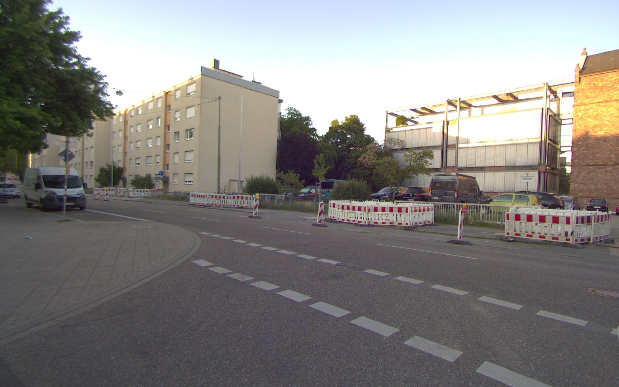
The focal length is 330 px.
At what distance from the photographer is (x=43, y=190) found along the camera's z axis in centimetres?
1833

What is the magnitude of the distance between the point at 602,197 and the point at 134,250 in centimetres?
5308

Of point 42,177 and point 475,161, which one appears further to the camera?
point 475,161

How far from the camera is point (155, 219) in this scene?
13.1 metres

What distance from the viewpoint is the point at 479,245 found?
33.1 feet

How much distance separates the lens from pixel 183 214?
16975mm

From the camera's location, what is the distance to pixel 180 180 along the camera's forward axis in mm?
44220

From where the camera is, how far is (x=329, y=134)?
62.2 m

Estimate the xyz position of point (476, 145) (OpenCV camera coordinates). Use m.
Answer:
(26.28, -7.29, 52.06)

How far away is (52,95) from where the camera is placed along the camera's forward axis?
54.8ft

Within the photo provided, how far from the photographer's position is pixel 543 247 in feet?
34.9

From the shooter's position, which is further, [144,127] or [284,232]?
[144,127]

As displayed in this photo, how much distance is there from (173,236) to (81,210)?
11608 mm

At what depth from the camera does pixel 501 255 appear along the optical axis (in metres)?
8.25

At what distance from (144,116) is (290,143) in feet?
79.8

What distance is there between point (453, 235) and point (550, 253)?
129 inches

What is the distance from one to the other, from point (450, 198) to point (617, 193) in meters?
33.6

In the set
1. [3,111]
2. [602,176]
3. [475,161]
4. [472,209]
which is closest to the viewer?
[3,111]

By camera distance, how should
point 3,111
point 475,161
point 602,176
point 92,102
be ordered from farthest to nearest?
point 475,161
point 602,176
point 92,102
point 3,111

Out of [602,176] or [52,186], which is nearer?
[52,186]

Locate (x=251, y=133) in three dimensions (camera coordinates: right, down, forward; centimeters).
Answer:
(-818, -813, 4664)

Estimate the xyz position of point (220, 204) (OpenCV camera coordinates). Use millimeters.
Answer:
(-7485, 851, 27901)

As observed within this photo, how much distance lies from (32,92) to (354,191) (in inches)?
735
